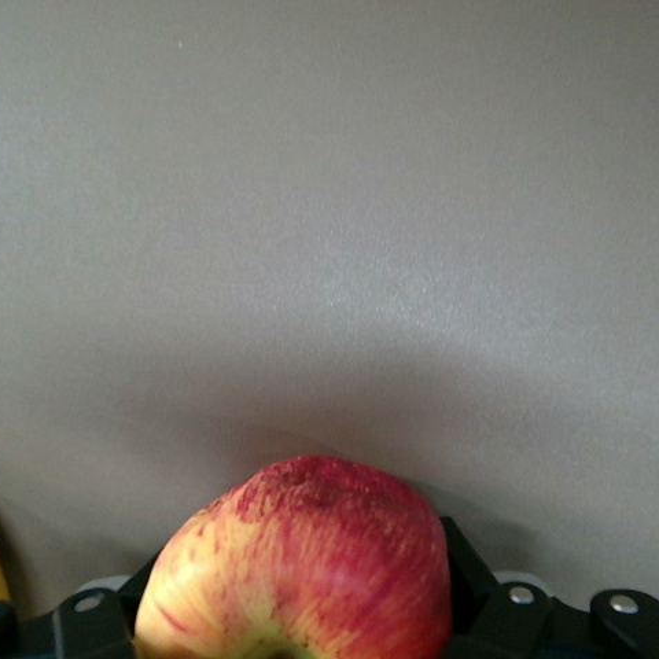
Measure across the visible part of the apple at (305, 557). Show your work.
Actual size ~ 5.9 cm
Opposite edges: (158, 557), (446, 557)
Size in pixels = 446 - 158 = 288 px
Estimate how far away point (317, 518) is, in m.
0.103
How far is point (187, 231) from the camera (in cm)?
15.9
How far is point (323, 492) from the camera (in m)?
0.110
